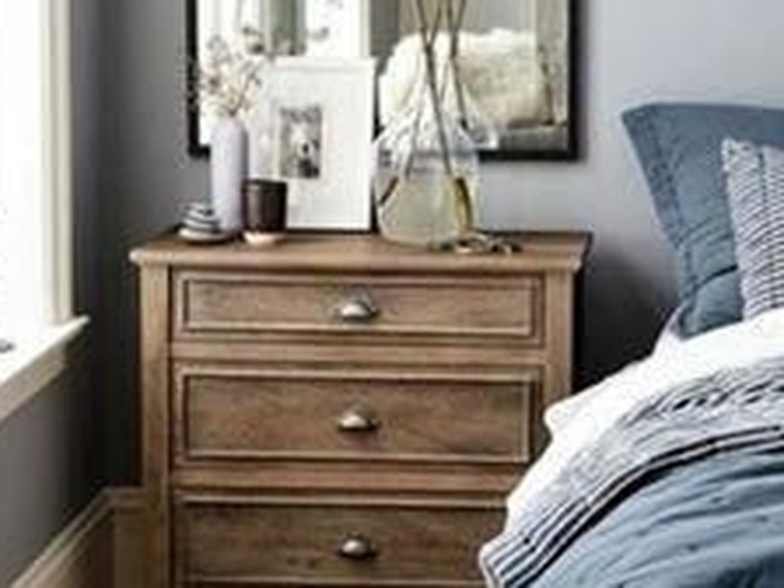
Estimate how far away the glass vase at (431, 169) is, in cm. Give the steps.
Edge pixels: (429, 107), (429, 249)
Physical span ≈ 24.7 cm
Span in the image = 249 - 107 = 142 px
Focal length ≈ 2790 px
Distance = focal length * physical span / span in the image = 2790 * 24.7 / 142 = 485.3 cm
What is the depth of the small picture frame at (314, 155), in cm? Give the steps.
Edge pixels: (314, 56), (314, 233)
Physical span ≈ 31.8 cm
Span in the image = 233 - 56 = 177 px
Distance = focal length * physical span / span in the image = 2790 * 31.8 / 177 = 501.3 cm
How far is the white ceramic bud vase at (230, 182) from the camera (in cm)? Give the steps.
Edge pixels: (228, 115), (228, 236)
Physical span ≈ 21.2 cm
Span in the image = 236 - 115 = 121 px
Distance = focal length * physical span / span in the image = 2790 * 21.2 / 121 = 488.8 cm
